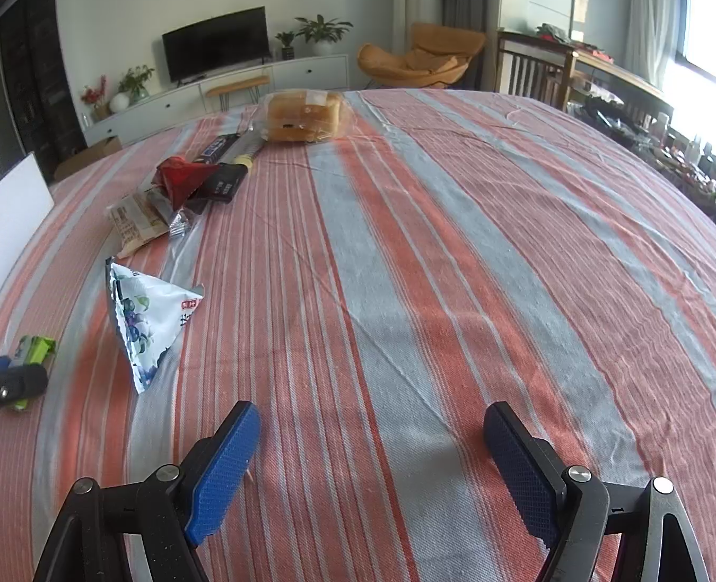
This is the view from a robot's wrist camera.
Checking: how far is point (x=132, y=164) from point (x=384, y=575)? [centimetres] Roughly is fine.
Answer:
Around 51 cm.
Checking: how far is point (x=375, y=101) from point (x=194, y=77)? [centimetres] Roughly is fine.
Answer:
Around 269 cm.
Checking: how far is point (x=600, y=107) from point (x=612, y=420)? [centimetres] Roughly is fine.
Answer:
Around 85 cm.
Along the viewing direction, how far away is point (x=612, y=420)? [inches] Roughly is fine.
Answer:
Around 4 in.
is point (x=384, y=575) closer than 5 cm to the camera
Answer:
No.
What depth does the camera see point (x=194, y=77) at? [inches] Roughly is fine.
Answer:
Around 82 in.
